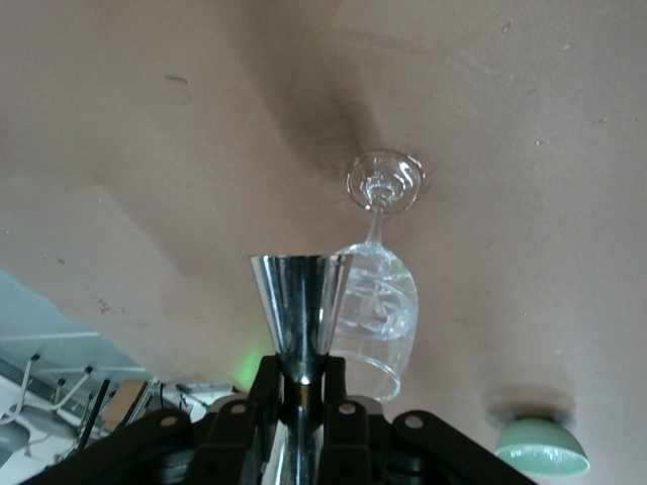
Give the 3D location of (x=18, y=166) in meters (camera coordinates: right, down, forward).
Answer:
(-0.353, -0.092, 0.445)

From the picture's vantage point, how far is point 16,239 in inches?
21.93

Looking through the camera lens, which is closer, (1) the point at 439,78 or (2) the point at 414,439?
(2) the point at 414,439

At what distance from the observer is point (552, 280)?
0.408 metres

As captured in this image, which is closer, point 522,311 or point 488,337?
point 522,311

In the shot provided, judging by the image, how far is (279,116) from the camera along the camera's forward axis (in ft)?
1.103

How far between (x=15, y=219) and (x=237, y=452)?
590mm

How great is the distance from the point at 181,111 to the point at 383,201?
20.0cm

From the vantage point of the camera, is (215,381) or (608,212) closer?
(608,212)

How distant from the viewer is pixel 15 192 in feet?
1.576

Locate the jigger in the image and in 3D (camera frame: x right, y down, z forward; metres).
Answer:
[300,304], at (-0.009, 0.021, 0.140)

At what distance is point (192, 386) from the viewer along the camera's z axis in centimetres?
85.6

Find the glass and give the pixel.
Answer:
(377, 314)

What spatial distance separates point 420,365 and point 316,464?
475 mm

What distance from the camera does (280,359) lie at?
5.99 inches

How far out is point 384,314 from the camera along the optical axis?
0.806 ft

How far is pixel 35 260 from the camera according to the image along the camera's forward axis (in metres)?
0.585

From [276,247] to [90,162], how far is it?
0.722 ft

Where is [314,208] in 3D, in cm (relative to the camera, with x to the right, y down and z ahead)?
(-1.2, -3.9, 40.5)
